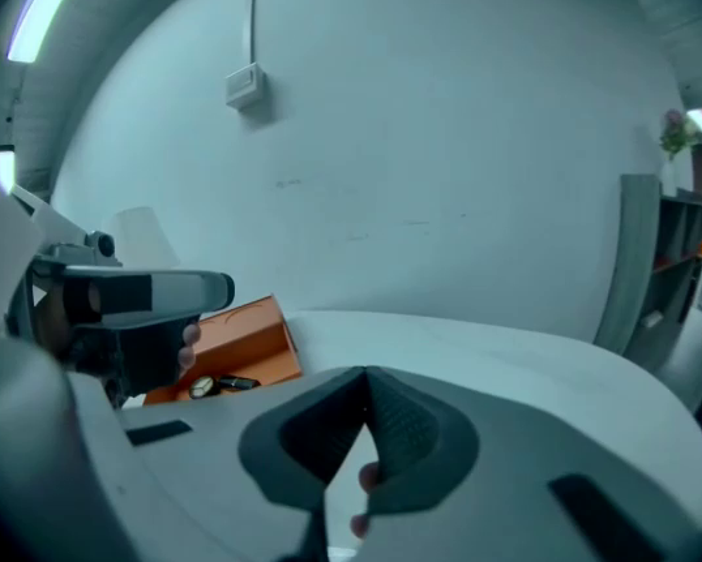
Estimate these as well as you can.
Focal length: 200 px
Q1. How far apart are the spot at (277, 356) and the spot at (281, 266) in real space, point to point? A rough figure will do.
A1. 0.23 metres

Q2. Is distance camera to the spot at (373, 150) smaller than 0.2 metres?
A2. no

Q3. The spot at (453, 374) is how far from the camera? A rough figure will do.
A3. 0.23 metres

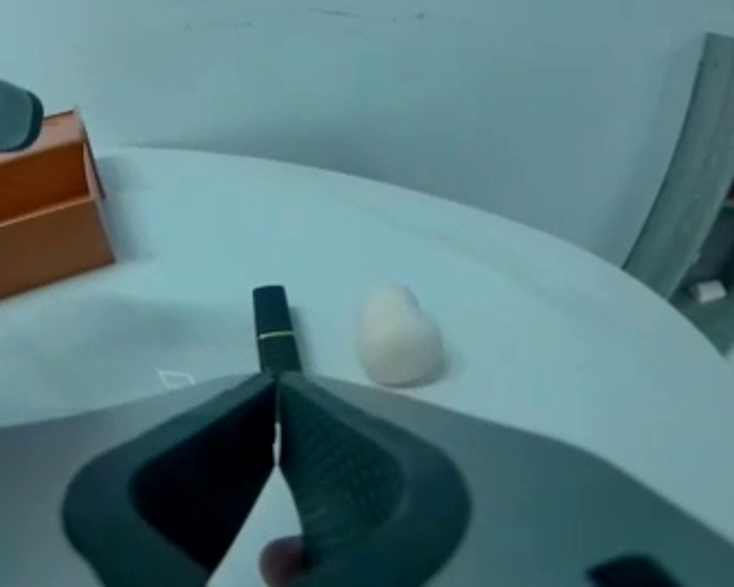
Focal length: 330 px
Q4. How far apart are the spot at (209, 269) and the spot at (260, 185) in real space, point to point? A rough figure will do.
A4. 0.14 metres

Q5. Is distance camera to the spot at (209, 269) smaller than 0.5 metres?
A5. yes

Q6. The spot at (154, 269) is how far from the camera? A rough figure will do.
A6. 0.21 metres

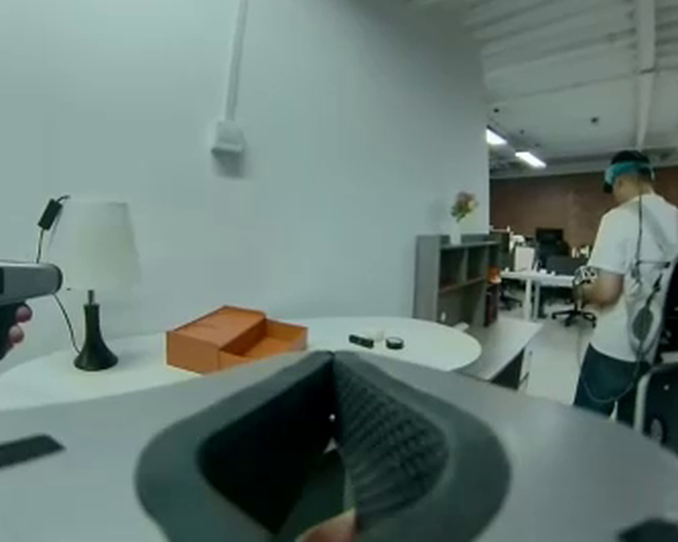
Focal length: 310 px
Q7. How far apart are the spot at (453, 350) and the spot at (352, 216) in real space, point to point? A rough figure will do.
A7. 0.65 metres

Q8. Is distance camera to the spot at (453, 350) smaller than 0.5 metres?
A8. no

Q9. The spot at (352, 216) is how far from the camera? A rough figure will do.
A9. 1.24 metres

